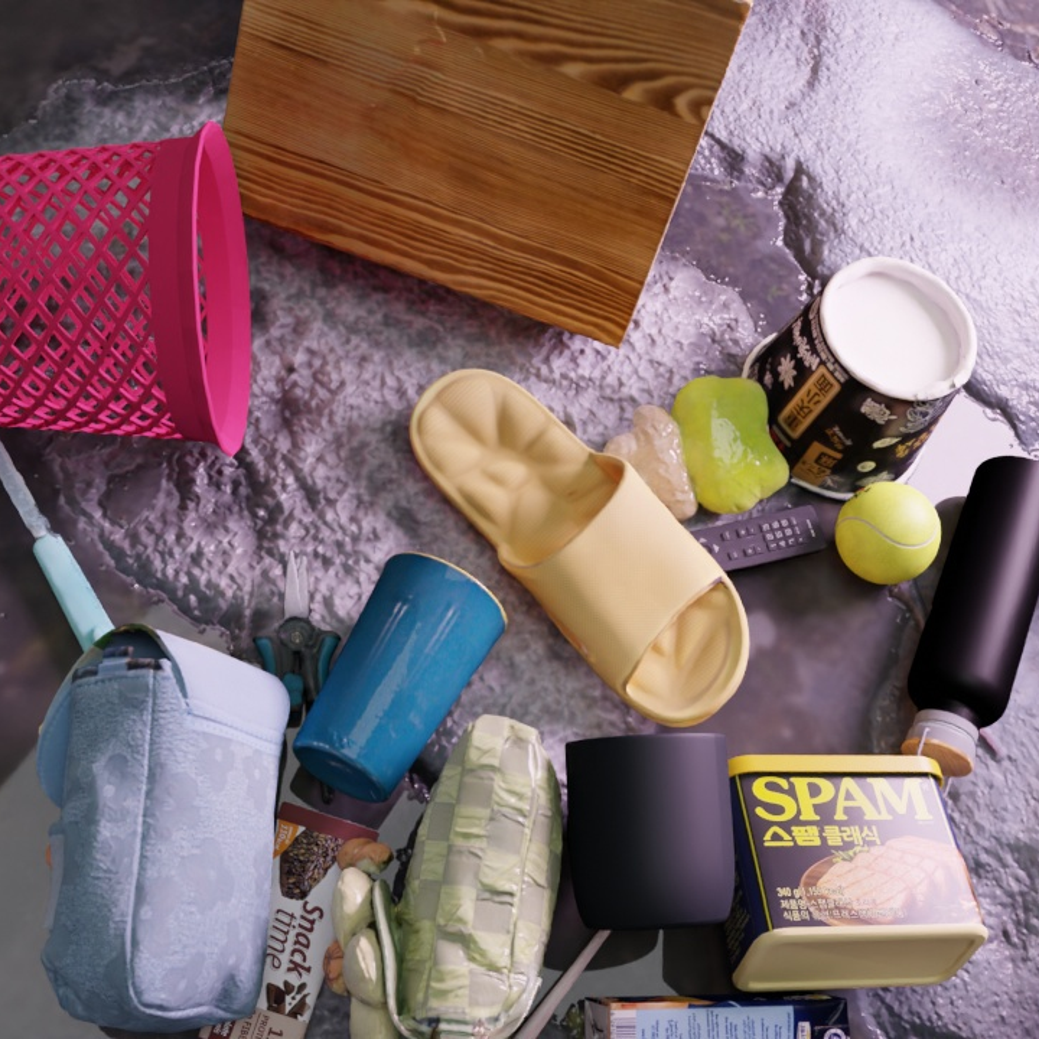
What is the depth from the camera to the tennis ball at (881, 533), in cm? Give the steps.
Edge pixels: (834, 533), (941, 533)
Real size parallel to the image plane ≈ 6.8 cm
Size in pixels = 941 − 834 = 107 px
Focal length ≈ 1320 px
Distance = focal length × real size ÷ size in pixels = 1320 × 6.8 ÷ 107 = 83.9 cm
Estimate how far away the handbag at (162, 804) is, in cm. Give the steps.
Edge pixels: (167, 631), (131, 1031)
Real size parallel to the image plane ≈ 19.9 cm
Size in pixels = √((167 − 131)² + (1031 − 631)²) = 402 px
Distance = focal length × real size ÷ size in pixels = 1320 × 19.9 ÷ 402 = 65.3 cm
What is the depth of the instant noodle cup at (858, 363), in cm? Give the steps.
Edge pixels: (790, 481), (971, 315)
Real size parallel to the image plane ≈ 16.0 cm
Size in pixels = √((971 − 790)² + (481 − 315)²) = 246 px
Distance = focal length × real size ÷ size in pixels = 1320 × 16.0 ÷ 246 = 85.9 cm
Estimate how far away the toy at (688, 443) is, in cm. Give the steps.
Edge pixels: (616, 456), (757, 383)
Real size parallel to the image plane ≈ 10.1 cm
Size in pixels = √((757 − 616)² + (456 − 383)²) = 159 px
Distance = focal length × real size ÷ size in pixels = 1320 × 10.1 ÷ 159 = 83.8 cm
